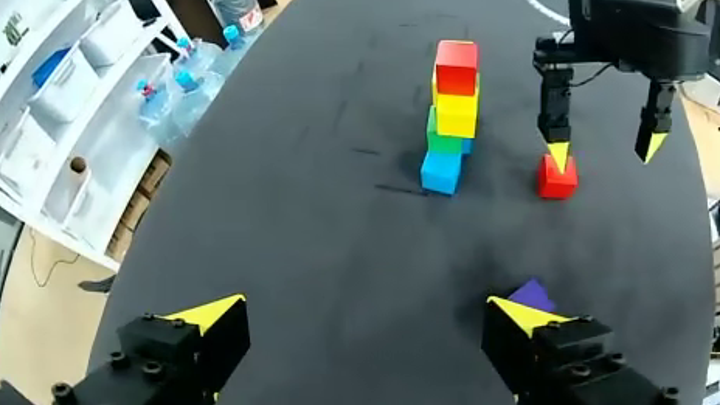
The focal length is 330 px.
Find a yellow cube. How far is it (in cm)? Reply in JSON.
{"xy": [453, 109], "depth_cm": 23.5}
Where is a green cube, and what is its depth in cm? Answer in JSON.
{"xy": [447, 145], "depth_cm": 27.1}
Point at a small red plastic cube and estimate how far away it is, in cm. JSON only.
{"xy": [557, 183], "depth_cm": 24.9}
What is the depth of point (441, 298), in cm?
25.0
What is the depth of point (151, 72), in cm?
136.9
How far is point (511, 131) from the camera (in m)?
0.317
